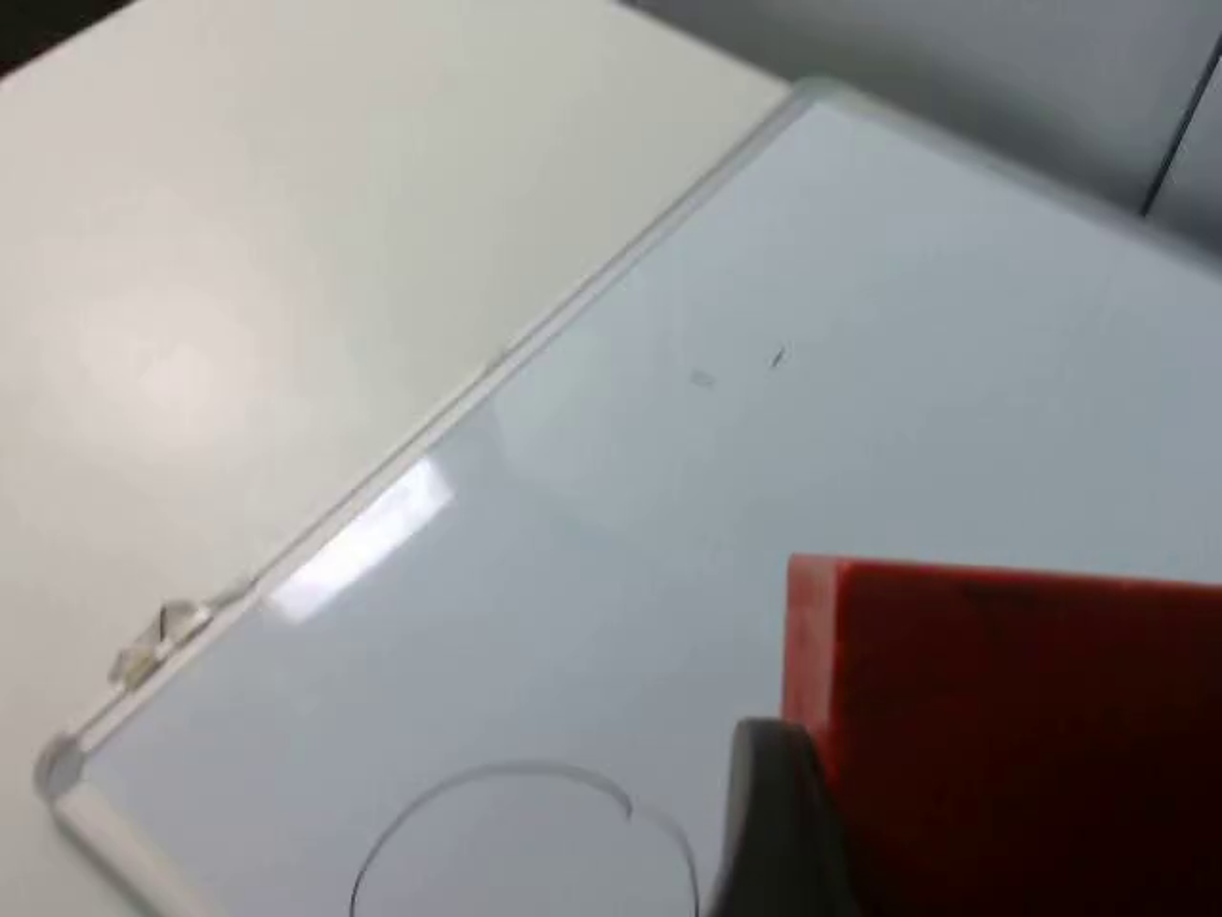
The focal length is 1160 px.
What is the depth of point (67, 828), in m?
0.491
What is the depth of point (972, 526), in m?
0.537
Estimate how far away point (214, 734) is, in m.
0.505
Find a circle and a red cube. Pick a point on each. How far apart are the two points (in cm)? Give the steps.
Circle: at (512, 841), depth ≈ 47.1 cm
Red cube: at (1012, 709), depth ≈ 10.1 cm
Offset across the image ≈ 14.3 cm
Depth offset = 47.1 - 10.1 = 37.0 cm
Straight-line distance = √(offset across the image² + depth offset²) = √(14.3² + 37.0²) = 39.7 cm
